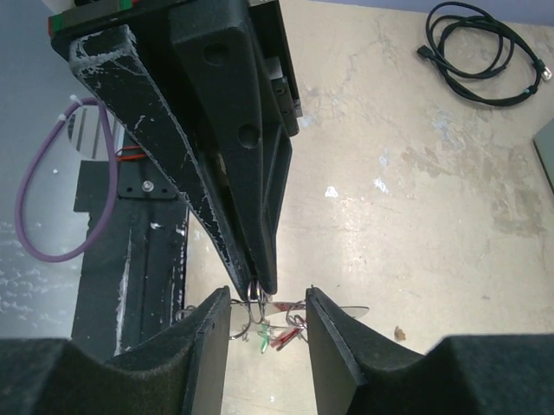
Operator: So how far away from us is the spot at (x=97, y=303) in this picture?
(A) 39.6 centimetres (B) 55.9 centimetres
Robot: A
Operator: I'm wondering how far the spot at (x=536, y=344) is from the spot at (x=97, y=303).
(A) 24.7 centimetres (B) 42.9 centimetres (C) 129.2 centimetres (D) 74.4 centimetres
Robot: B
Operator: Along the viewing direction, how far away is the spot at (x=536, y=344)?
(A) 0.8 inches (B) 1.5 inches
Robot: B
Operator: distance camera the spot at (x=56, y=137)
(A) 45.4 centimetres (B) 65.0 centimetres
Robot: A
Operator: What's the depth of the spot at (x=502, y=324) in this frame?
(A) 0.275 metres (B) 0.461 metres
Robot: B
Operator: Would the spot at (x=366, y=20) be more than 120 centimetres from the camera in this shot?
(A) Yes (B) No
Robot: B
